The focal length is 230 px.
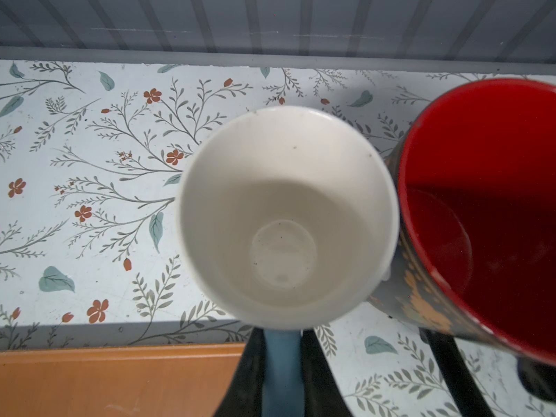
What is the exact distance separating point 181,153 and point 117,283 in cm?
11.6

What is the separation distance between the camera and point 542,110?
0.103m

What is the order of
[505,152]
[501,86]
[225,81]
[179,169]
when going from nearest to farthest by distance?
[501,86] → [505,152] → [179,169] → [225,81]

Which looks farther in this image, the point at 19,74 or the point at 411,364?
the point at 19,74

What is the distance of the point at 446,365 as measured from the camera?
0.138 metres

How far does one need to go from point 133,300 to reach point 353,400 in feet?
0.576

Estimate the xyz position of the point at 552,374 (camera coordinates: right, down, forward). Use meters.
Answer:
(0.094, 0.053, 0.078)

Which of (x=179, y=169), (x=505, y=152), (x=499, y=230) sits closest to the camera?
(x=505, y=152)

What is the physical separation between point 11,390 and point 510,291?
0.333 m

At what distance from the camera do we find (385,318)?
0.572 ft

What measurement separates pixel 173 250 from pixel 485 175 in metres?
0.229

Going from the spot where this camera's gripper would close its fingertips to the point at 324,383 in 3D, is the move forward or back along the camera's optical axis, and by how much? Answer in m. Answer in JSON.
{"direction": "back", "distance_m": 0.033}

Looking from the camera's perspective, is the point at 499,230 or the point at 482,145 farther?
the point at 499,230

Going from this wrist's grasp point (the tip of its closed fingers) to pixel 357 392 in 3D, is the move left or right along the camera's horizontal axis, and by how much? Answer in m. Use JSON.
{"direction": "right", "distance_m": 0.053}

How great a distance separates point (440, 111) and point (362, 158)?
5.5cm

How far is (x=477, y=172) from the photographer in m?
0.144

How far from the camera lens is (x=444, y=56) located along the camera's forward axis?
0.858 ft

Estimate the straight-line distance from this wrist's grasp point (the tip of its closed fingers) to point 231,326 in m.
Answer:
0.096

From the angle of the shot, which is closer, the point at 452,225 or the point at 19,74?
the point at 452,225

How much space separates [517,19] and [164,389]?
43.3 centimetres

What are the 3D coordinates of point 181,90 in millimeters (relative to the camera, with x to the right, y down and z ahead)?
(-101, -117, 246)

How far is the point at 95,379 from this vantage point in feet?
0.556

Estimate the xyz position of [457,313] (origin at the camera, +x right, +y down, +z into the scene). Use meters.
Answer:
(0.060, 0.033, 0.077)

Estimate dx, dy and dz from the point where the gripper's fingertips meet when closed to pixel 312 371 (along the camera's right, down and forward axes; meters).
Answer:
(0.008, -0.006, -0.029)

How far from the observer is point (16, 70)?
265mm

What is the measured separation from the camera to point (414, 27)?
9.34 inches

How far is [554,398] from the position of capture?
7.8 centimetres
